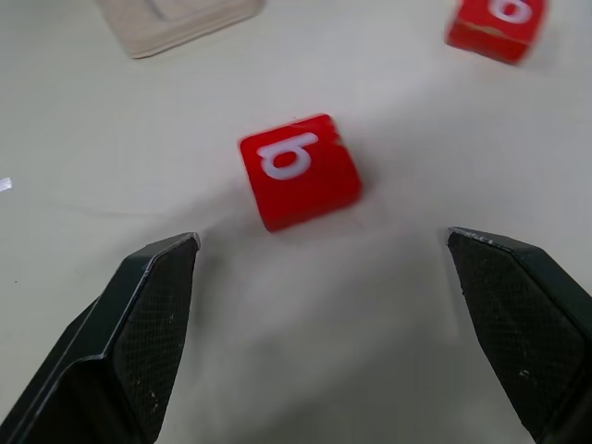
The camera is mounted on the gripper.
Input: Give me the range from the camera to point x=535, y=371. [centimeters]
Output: around 6.5 centimeters
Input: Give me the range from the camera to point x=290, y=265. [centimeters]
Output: around 10.6 centimeters
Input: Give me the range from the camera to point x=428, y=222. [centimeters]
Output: around 10.9 centimeters
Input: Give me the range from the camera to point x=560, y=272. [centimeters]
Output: around 6.8 centimeters
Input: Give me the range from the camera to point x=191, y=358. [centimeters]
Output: around 9.6 centimeters
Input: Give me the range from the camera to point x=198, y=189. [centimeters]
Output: around 11.7 centimeters
